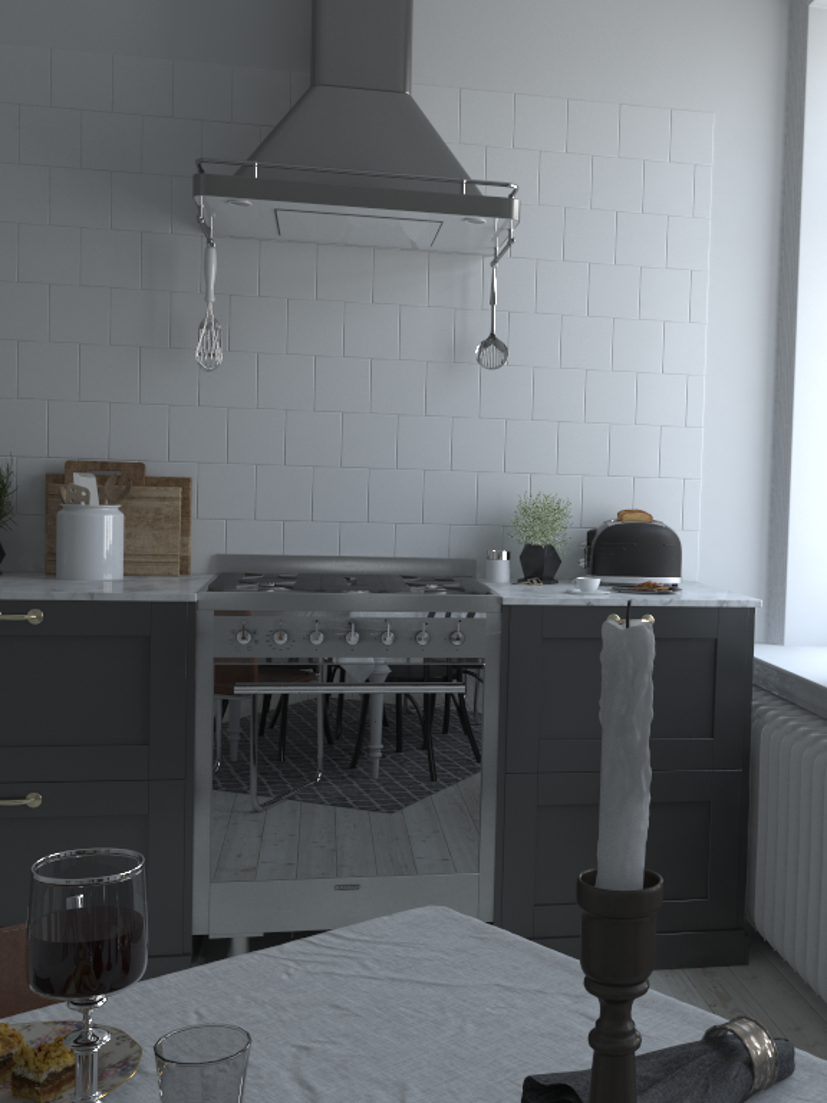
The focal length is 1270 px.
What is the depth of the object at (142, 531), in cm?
368.4
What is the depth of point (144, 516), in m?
3.723
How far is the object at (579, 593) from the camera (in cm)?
358.2
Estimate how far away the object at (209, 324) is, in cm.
366.2
